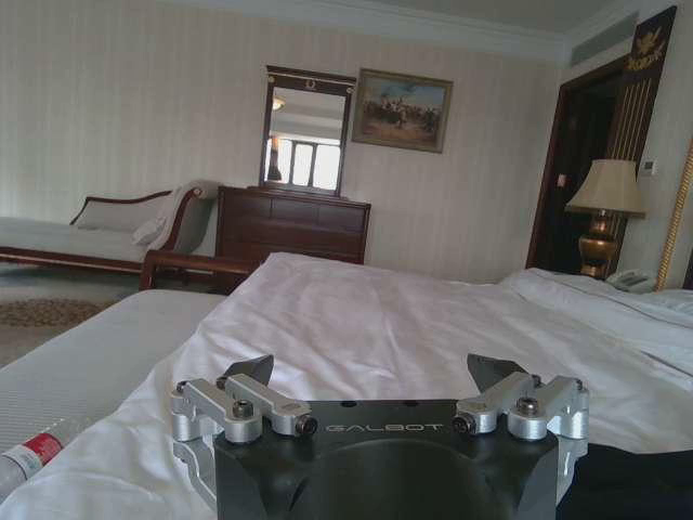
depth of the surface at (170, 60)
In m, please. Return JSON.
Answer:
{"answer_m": 3.48}
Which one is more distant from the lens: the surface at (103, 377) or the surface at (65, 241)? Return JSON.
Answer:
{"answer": "surface at (65, 241)"}
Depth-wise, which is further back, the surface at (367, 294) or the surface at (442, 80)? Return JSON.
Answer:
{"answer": "surface at (442, 80)"}
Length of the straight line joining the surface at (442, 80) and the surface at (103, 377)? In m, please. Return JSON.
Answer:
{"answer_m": 3.53}
